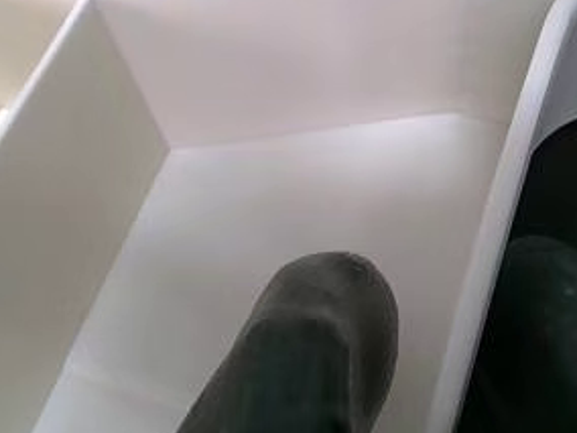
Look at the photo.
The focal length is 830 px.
In this image, is pixel (96, 102) over 20 centimeters away from the camera? (Y/N)
N
What distance separates pixel (421, 53) from the camera (cm)?
The range from the camera to pixel (421, 53) is 11.6 centimeters.
What's the distance to pixel (537, 324) from the camera position (cm)?
The camera sees pixel (537, 324) at a depth of 7.3 centimeters.
